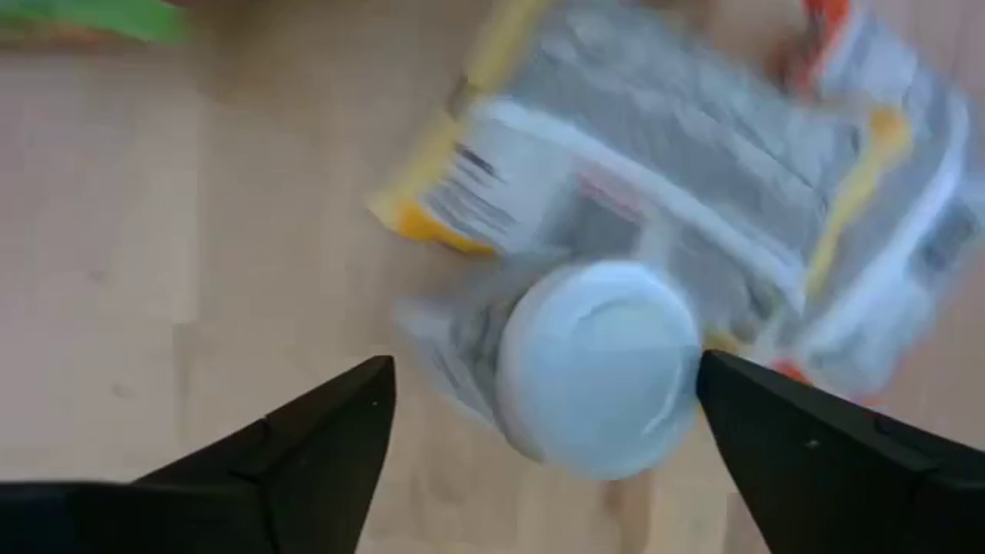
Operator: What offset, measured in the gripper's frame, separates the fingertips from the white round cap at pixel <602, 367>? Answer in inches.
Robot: right 0.5 inches, up 0.1 inches and back 0.2 inches
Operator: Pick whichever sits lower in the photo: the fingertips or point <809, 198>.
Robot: the fingertips
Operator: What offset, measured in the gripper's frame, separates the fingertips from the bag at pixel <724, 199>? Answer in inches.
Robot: right 2.3 inches, up 1.1 inches and forward 2.1 inches
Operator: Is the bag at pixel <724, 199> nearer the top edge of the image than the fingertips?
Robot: yes
